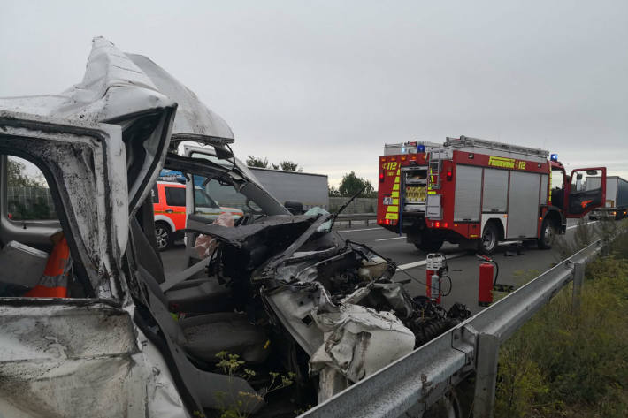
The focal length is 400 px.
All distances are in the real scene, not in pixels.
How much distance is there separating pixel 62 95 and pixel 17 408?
1.39m

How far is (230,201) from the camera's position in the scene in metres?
8.66

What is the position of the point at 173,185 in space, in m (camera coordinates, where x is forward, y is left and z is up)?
(10.96, 3.86, 0.66)

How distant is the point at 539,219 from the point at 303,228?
1051cm

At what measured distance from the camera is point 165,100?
168 cm

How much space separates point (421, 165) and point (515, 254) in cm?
372

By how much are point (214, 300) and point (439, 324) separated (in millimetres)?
1746

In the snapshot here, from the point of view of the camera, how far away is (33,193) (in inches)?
78.1

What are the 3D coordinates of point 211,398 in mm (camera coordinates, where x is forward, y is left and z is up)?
(2078, 533, -987)

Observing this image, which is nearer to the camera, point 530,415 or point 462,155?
point 530,415

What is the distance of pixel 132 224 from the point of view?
3010 millimetres

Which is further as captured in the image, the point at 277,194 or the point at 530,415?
the point at 277,194

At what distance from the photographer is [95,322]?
138 cm

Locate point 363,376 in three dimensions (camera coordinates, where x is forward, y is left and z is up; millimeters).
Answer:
(2023, -254, -849)

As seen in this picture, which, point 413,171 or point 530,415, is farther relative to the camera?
point 413,171

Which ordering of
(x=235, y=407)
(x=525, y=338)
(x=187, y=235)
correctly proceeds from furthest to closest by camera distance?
(x=187, y=235)
(x=525, y=338)
(x=235, y=407)

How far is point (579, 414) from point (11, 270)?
3.61 metres

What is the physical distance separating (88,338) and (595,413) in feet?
9.90

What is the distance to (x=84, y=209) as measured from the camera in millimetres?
1478

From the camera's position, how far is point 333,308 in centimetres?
233

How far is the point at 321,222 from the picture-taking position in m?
3.20

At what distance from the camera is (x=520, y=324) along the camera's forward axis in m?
2.66

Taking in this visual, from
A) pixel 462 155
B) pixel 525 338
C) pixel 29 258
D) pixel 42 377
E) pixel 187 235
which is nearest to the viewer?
pixel 42 377
